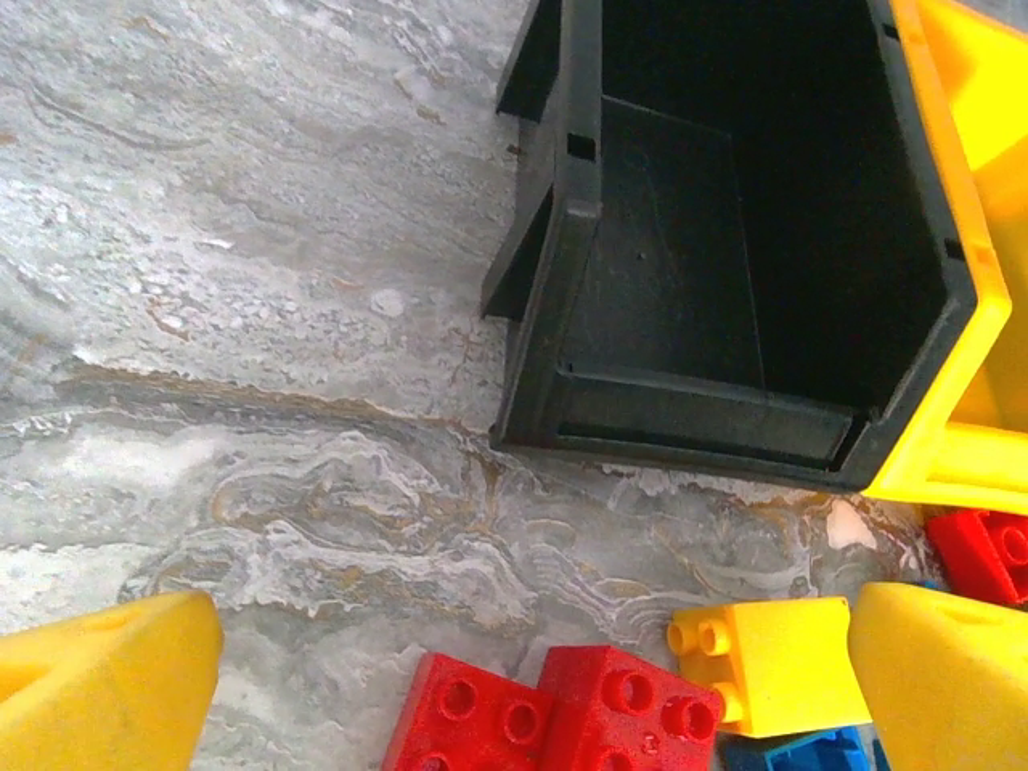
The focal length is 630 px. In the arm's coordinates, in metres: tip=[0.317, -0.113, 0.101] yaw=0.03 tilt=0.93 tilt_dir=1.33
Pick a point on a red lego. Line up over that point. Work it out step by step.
Red lego: at (627, 715)
Where the gripper would land: (429, 647)
Gap right in the picture ≈ 0.040 m
Gap up in the picture ≈ -0.015 m
Picture right, in the arm's axes = (cos(yaw), sin(yaw)) = (cos(0.03), sin(0.03)) = (1.000, 0.030)
Picture up, in the arm's axes = (-sin(yaw), cos(yaw)) = (-0.030, 1.000)
Move = gap right * picture right + gap up * picture up = 0.040 * (1.000, 0.030) + (-0.015) * (-0.030, 1.000) = (0.040, -0.014) m
Target = tip + move = (0.317, -0.113) + (0.040, -0.014) = (0.357, -0.127) m
Distance to move = sqrt(0.040^2 + (-0.014)^2) = 0.042 m
Lined up to begin with (within 0.02 m)? 0.042 >= 0.02, so no
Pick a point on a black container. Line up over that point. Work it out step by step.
Black container: at (730, 280)
Where the gripper would land: (429, 647)
Gap right in the picture ≈ 0.111 m
Gap up in the picture ≈ 0.136 m
Picture right, in the arm's axes = (cos(yaw), sin(yaw)) = (cos(0.03), sin(0.03)) = (1.000, 0.030)
Picture up, in the arm's axes = (-sin(yaw), cos(yaw)) = (-0.030, 1.000)
Move = gap right * picture right + gap up * picture up = 0.111 * (1.000, 0.030) + 0.136 * (-0.030, 1.000) = (0.107, 0.139) m
Target = tip + move = (0.317, -0.113) + (0.107, 0.139) = (0.424, 0.026) m
Distance to move = sqrt(0.107^2 + 0.139^2) = 0.175 m
Lined up to begin with (within 0.02 m)? 0.175 >= 0.02, so no
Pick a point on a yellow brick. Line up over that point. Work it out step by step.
Yellow brick: at (776, 659)
Where the gripper would land: (429, 647)
Gap right in the picture ≈ 0.087 m
Gap up in the picture ≈ -0.004 m
Picture right, in the arm's axes = (cos(yaw), sin(yaw)) = (cos(0.03), sin(0.03)) = (1.000, 0.030)
Picture up, in the arm's axes = (-sin(yaw), cos(yaw)) = (-0.030, 1.000)
Move = gap right * picture right + gap up * picture up = 0.087 * (1.000, 0.030) + (-0.004) * (-0.030, 1.000) = (0.087, -0.001) m
Target = tip + move = (0.317, -0.113) + (0.087, -0.001) = (0.404, -0.114) m
Distance to move = sqrt(0.087^2 + (-0.001)^2) = 0.087 m
Lined up to begin with (within 0.02 m)? 0.087 >= 0.02, so no
